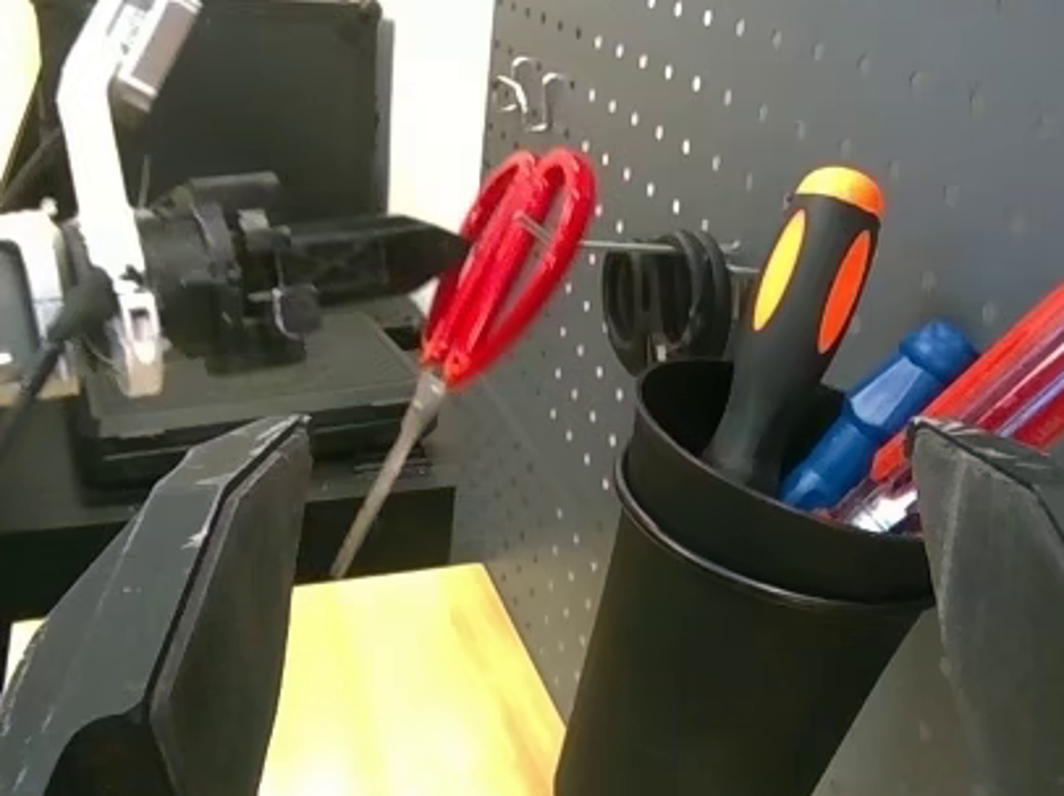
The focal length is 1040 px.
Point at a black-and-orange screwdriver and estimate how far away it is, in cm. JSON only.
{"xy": [813, 276], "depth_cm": 25.4}
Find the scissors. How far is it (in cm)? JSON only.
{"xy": [475, 323], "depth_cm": 35.6}
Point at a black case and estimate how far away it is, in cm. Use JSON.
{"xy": [276, 87], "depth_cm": 147.1}
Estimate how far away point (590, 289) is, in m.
0.51
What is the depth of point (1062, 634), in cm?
9.0
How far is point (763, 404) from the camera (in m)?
0.26
